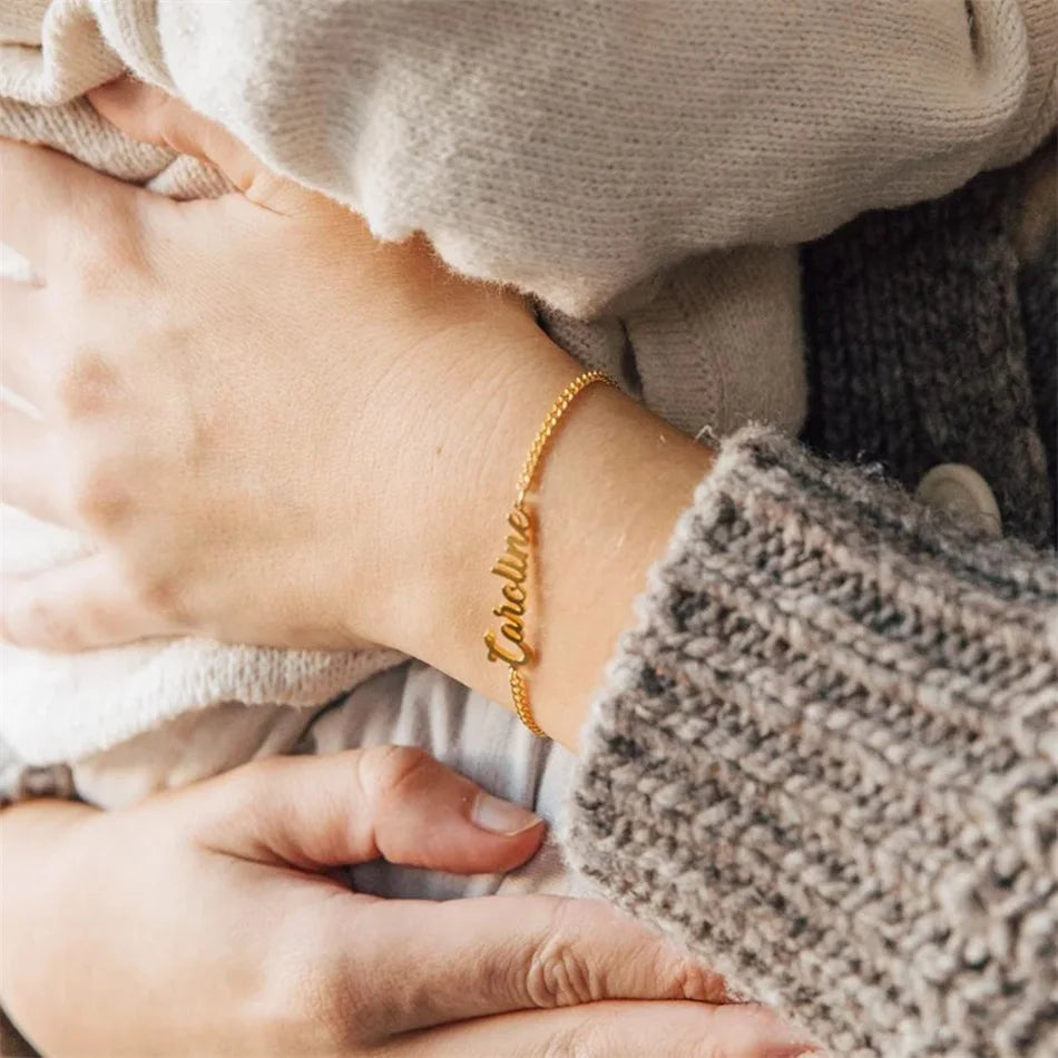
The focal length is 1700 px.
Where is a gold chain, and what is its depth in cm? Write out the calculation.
Pixel: (521, 561)
Endpoints: (518, 715), (585, 371)
Size in pixels = √((585 − 518)² + (715 − 371)²) = 350 px
Actual size ≈ 5.8 cm
Distance from the camera = focal length × actual size / size in pixels = 1700 × 5.8 / 350 = 28.2 cm
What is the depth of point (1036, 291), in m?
0.32
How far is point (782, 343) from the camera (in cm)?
31.2
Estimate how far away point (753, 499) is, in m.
0.26
